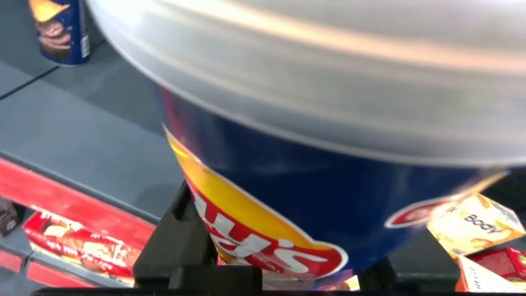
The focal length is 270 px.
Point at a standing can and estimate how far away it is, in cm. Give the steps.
Pixel: (60, 30)
Opposite edges: (37, 35), (84, 27)
Apparent size = √((84 − 37)² + (35 − 27)²) = 48 px
Physical size ≈ 6.1 cm
Depth = focal length × physical size / apparent size = 270 × 6.1 / 48 = 34.3 cm
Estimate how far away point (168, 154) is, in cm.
36.7
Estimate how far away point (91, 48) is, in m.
0.43
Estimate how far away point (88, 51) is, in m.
0.40
